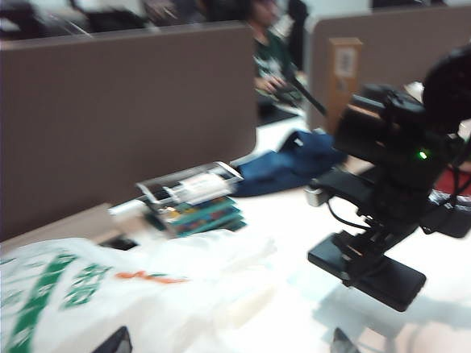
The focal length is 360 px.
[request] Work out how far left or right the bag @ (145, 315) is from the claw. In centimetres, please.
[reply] 8.4 to the left
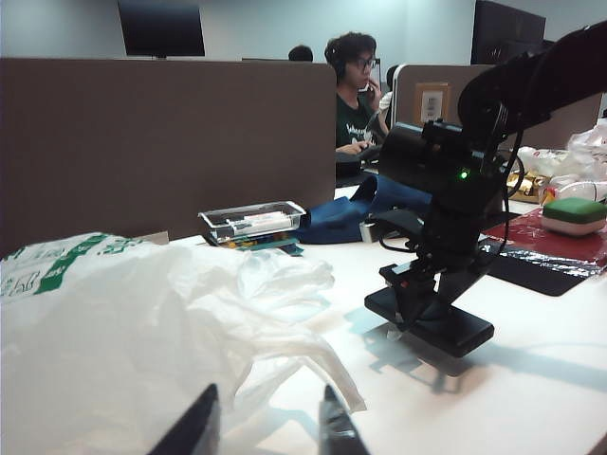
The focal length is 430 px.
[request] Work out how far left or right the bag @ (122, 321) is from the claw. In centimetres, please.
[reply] 13.4 to the left
